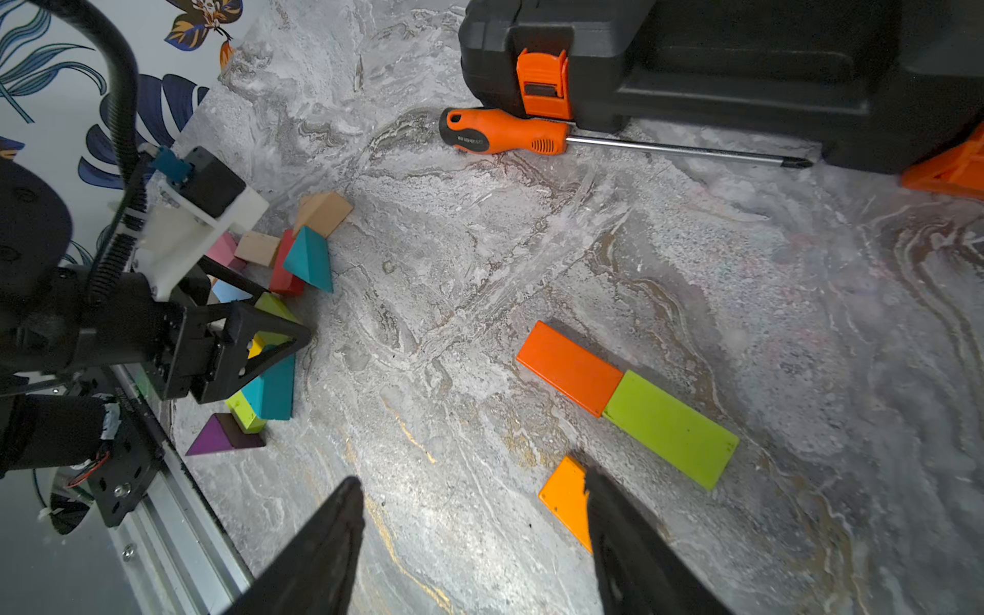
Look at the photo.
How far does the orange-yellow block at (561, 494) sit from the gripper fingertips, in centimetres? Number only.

12.4

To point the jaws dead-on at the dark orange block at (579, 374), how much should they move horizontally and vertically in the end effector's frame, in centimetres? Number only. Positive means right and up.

6.1, -4.4

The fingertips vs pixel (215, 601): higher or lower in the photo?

higher

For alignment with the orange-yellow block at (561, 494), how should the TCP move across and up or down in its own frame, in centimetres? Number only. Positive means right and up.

4.8, -9.2

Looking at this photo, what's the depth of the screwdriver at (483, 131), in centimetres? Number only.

27.3

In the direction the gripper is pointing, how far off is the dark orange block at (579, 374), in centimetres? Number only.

10.7

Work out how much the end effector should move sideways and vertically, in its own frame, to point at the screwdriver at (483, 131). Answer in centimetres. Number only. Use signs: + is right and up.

0.3, 7.8

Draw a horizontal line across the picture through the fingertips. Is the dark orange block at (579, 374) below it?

no

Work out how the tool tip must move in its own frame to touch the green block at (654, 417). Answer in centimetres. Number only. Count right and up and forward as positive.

9.7, -5.1, 8.2

